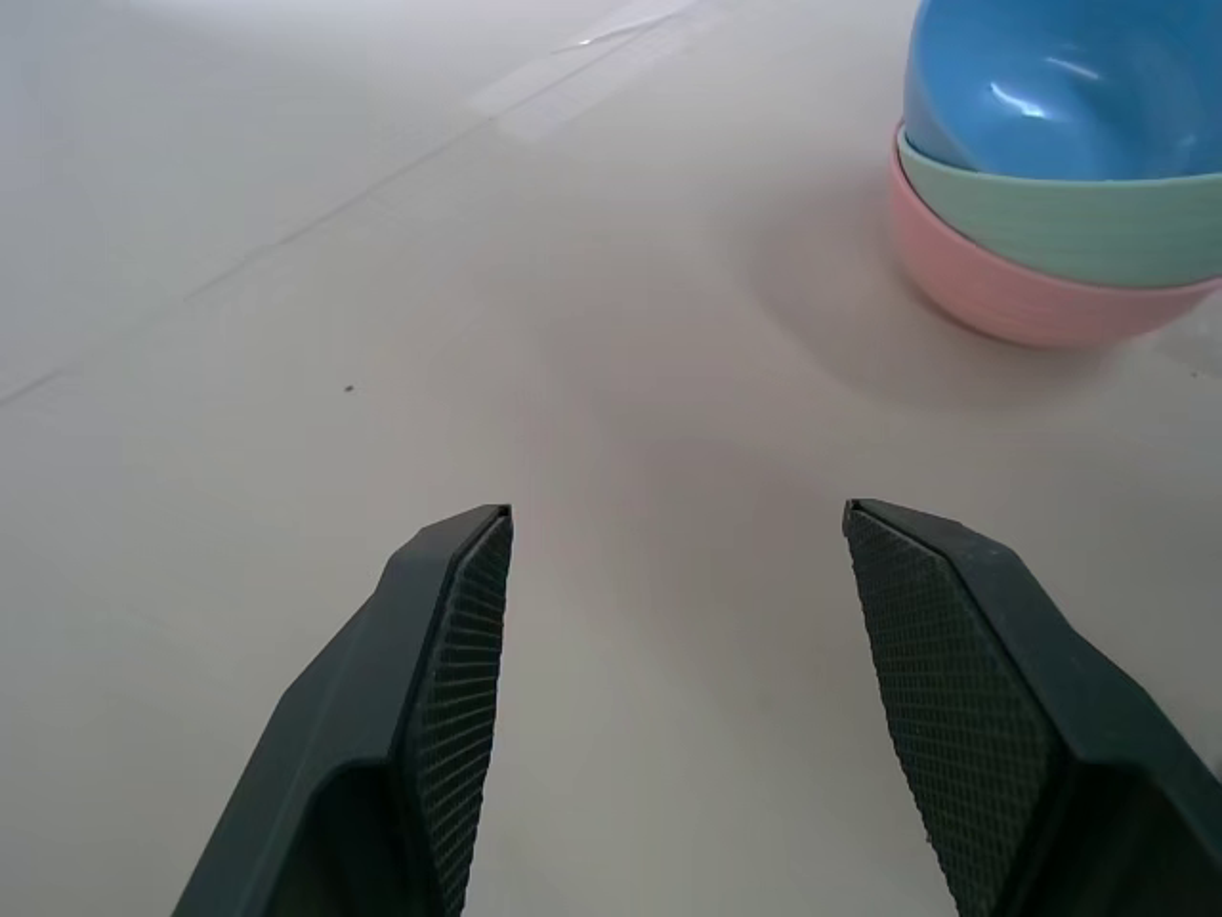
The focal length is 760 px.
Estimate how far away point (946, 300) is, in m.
0.28
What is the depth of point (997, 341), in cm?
28.8
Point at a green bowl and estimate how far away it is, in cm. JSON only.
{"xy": [1110, 234], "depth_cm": 21.4}
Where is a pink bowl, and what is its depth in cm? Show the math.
Location: (999, 297)
Edges: (892, 222), (1156, 328)
Size in pixels = sqrt((1156 - 892)^2 + (328 - 222)^2) = 284 px
True size: about 9.4 cm
Depth = focal length * true size / size in pixels = 760 * 9.4 / 284 = 25.2 cm
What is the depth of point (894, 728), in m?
0.09
